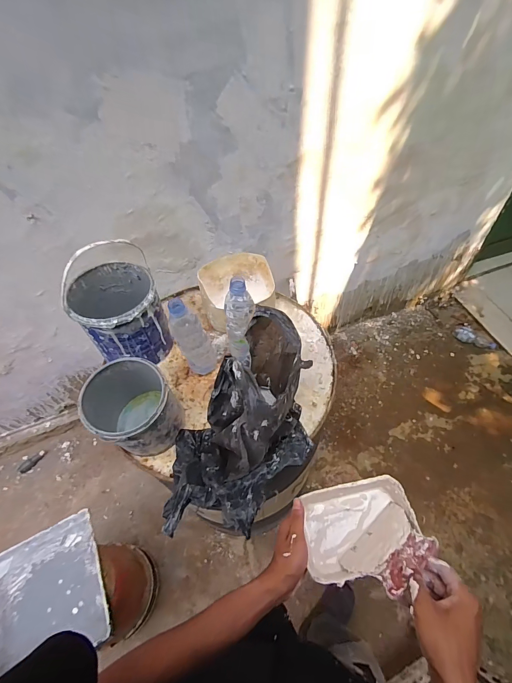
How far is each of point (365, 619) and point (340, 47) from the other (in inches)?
70.12

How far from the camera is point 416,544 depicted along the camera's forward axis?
1.367 feet

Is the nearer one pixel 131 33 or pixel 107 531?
pixel 131 33

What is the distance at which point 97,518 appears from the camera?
4.911ft

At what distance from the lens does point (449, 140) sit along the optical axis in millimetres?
1308

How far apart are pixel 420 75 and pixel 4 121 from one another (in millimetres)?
1205

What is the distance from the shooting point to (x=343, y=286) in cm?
177.5

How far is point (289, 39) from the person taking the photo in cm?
90.5

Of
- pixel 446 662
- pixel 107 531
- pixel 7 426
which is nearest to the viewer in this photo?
pixel 446 662

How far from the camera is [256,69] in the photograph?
932 mm

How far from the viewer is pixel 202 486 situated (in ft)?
2.052

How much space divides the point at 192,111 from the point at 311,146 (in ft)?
1.345

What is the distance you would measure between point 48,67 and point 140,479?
4.854ft

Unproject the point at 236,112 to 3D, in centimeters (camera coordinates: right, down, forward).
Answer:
(-4.6, -64.5, 99.2)

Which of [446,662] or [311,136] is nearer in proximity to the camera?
[446,662]

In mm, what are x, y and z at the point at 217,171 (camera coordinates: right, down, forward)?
(-111, -528, 1093)

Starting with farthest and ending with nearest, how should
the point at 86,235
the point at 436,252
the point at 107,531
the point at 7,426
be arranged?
1. the point at 436,252
2. the point at 7,426
3. the point at 107,531
4. the point at 86,235

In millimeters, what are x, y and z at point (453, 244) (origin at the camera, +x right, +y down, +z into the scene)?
(1184, -563, 1908)

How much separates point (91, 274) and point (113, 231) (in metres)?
0.391

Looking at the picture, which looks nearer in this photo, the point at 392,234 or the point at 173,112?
the point at 173,112

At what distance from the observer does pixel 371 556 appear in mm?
443

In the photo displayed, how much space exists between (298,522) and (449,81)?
147.0 centimetres

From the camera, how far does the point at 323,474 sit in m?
1.567
